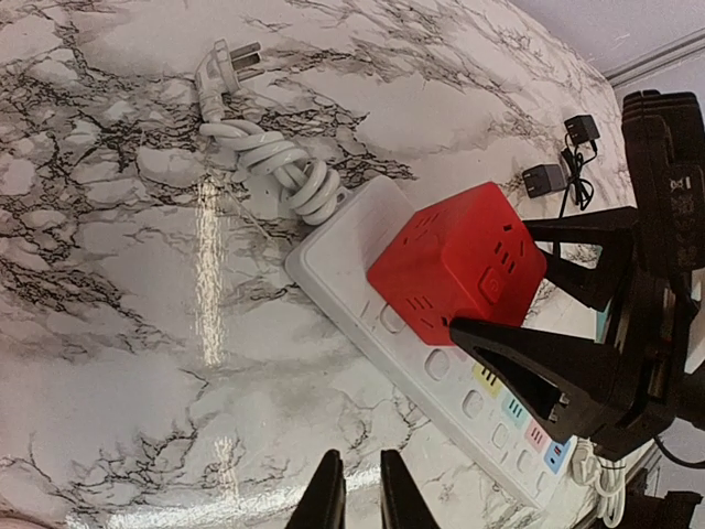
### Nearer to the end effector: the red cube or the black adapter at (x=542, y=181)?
the red cube

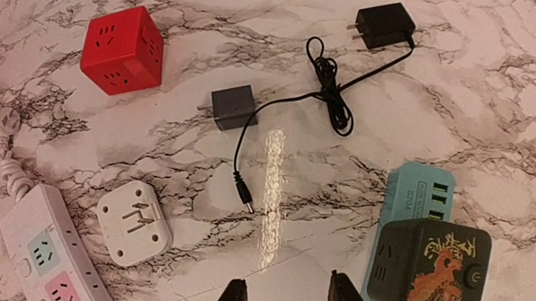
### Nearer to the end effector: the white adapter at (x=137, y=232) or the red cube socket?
the white adapter

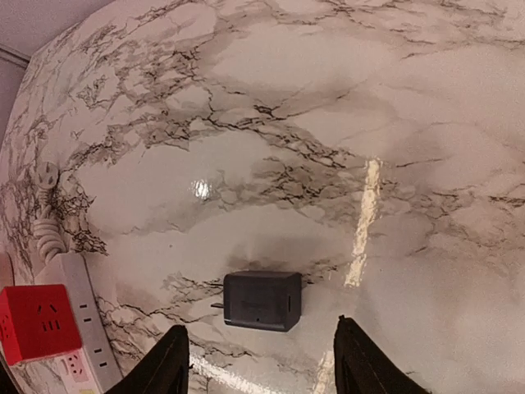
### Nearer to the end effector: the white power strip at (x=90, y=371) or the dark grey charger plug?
the dark grey charger plug

